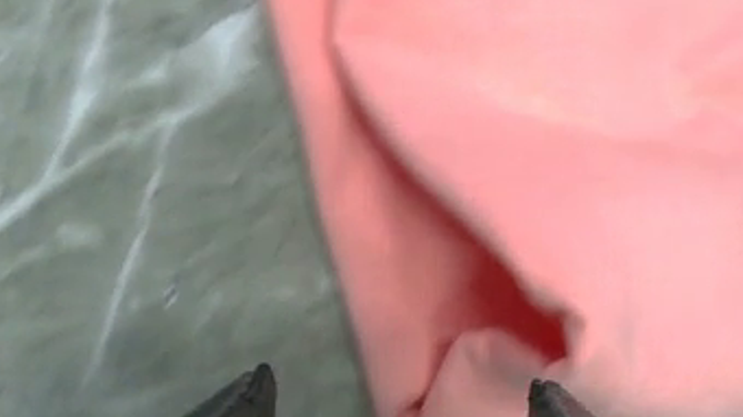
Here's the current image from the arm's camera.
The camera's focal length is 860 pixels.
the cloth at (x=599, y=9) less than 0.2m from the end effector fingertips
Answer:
Yes
